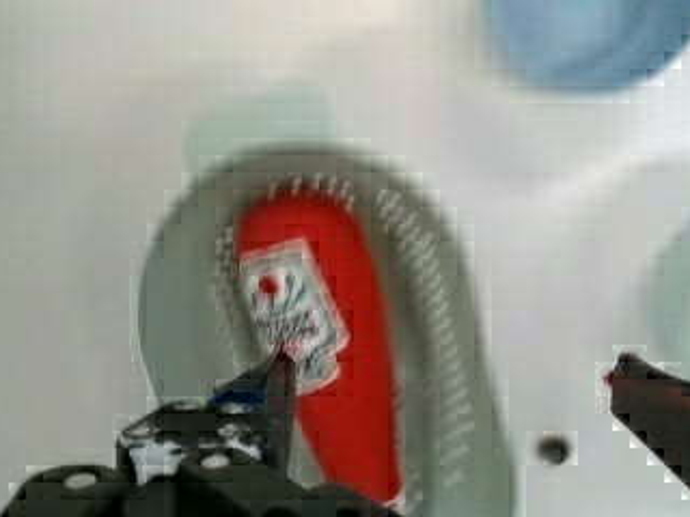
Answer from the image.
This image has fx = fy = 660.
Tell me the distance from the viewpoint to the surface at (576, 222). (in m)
Somewhere near 0.395 metres.

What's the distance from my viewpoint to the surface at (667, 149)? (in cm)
39.1 centimetres.

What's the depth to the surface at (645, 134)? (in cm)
About 39.1 centimetres from the camera.

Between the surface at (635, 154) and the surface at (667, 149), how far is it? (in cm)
About 1.8 centimetres apart.

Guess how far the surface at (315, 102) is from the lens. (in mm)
Around 384 millimetres.

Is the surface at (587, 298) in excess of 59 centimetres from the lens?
No.

